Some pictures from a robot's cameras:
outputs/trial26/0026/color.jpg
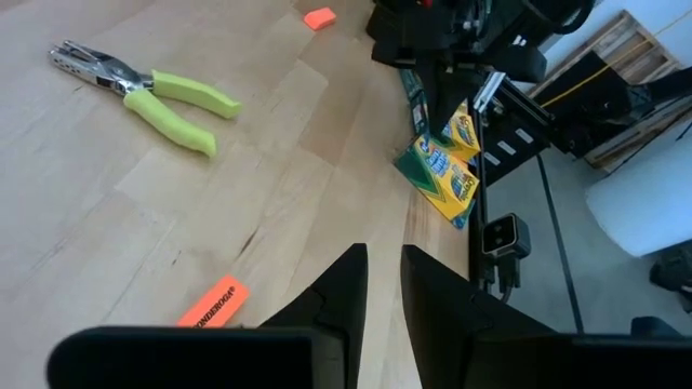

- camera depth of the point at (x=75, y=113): 25 cm.
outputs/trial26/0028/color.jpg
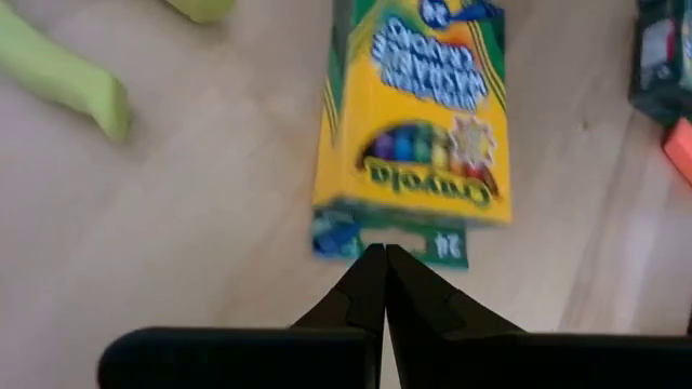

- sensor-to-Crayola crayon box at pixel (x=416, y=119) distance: 12 cm.
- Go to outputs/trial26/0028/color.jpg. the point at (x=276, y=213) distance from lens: 13 cm.
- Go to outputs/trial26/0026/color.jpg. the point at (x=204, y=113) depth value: 31 cm.
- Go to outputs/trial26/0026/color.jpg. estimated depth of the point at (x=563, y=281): 219 cm.
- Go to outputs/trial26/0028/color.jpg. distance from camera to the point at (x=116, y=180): 11 cm.
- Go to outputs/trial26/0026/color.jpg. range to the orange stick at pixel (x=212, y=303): 22 cm.
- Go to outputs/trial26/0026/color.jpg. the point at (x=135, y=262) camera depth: 22 cm.
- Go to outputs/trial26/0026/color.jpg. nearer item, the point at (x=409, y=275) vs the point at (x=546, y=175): The point at (x=409, y=275).
